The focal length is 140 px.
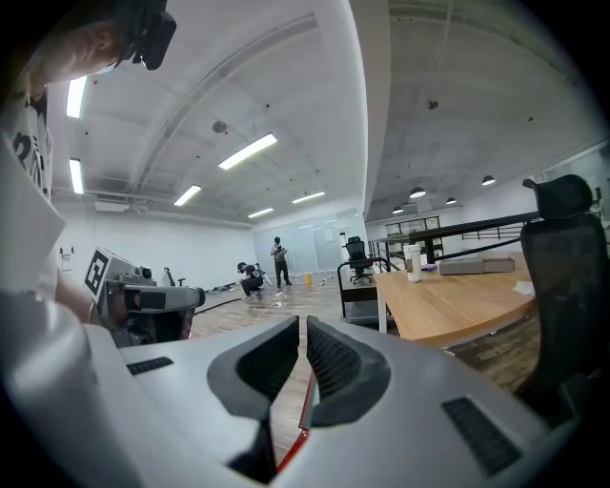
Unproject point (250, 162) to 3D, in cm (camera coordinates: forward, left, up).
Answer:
(348.4, 148.4, 230.2)

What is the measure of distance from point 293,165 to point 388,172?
3.370 meters

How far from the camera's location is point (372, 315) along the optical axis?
4.619 feet

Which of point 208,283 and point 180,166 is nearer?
point 180,166

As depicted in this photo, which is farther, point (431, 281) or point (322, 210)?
point (322, 210)

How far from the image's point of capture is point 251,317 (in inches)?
89.71

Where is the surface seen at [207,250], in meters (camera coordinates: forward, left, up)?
(4.922, 3.724, -0.142)

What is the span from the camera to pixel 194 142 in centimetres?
224.0

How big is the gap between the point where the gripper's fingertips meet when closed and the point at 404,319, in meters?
0.444

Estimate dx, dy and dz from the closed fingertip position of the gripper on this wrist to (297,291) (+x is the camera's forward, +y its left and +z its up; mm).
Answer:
(3526, 163, -1106)

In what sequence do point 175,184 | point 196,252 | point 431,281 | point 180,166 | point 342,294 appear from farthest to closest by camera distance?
1. point 196,252
2. point 175,184
3. point 180,166
4. point 342,294
5. point 431,281

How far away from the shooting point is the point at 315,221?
230.81 inches

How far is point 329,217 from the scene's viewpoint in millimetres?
5700

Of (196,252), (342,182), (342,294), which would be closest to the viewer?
(342,294)

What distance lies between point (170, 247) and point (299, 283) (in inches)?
175.08

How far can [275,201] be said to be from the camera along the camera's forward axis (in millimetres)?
6243

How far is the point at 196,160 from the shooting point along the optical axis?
2778mm

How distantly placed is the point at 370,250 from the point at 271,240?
4.188 m

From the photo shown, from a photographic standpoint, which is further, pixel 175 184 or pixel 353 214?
pixel 353 214

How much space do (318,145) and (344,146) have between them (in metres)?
0.711

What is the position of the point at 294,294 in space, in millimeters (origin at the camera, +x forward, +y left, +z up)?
(3335, 248, -1161)

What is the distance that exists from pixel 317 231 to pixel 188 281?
513.0 centimetres

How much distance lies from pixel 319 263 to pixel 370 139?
4.813 metres

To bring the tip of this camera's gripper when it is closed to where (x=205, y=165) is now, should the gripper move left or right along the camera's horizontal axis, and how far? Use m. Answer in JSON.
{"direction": "left", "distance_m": 2.592}

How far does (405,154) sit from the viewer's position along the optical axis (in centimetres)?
344.2

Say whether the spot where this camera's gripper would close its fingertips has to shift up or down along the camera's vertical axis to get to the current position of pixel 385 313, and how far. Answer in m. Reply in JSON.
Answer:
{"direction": "down", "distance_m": 0.443}

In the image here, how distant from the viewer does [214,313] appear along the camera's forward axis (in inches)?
102.55
